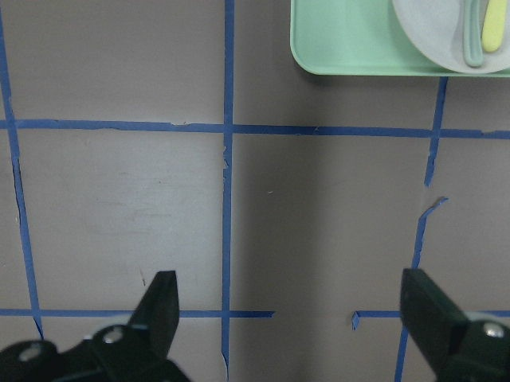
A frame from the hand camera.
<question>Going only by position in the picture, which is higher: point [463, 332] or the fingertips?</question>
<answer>the fingertips</answer>
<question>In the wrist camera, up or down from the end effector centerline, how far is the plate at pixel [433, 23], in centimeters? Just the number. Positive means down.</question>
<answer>-16.3</answer>
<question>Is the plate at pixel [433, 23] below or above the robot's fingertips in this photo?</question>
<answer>above</answer>
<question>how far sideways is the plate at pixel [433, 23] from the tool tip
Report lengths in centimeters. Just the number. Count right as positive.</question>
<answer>+16.4</answer>
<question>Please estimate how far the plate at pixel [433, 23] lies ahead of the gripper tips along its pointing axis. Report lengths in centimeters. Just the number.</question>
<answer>27.7</answer>
